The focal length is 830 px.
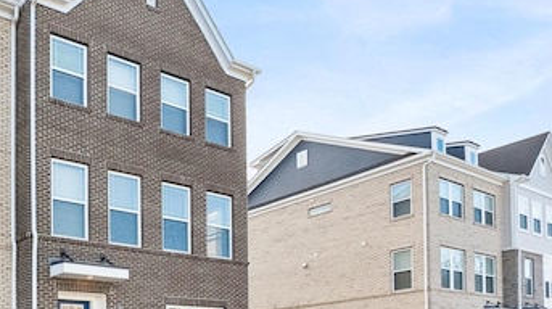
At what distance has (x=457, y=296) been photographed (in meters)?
34.1

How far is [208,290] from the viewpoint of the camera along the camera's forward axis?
21637 mm

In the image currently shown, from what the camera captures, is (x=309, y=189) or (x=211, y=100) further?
(x=309, y=189)

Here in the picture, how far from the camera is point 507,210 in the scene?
38.1 metres

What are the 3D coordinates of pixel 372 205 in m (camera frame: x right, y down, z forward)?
(3.96, 2.10, 34.82)

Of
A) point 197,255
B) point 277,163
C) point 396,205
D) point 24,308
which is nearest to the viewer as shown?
point 24,308

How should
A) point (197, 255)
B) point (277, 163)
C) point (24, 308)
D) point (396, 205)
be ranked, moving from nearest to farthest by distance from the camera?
point (24, 308)
point (197, 255)
point (396, 205)
point (277, 163)

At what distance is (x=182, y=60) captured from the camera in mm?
22034

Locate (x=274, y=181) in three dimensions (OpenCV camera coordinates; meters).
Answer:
(-0.10, 1.30, 40.68)

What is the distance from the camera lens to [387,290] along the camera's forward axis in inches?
1333

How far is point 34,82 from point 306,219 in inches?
836

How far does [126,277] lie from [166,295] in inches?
71.2

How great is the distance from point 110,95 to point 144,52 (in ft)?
5.28

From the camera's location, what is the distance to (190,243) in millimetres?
21485

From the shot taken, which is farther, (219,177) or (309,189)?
(309,189)

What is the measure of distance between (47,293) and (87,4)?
6.97m

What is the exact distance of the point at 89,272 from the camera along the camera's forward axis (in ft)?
58.4

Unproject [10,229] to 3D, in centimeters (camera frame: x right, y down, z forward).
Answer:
(-582, 164, 1773)

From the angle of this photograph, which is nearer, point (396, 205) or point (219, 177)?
point (219, 177)

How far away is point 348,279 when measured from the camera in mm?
35390

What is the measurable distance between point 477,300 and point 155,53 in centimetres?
2012

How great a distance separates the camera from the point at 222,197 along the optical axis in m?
22.8

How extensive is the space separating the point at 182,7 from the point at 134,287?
7.72 metres
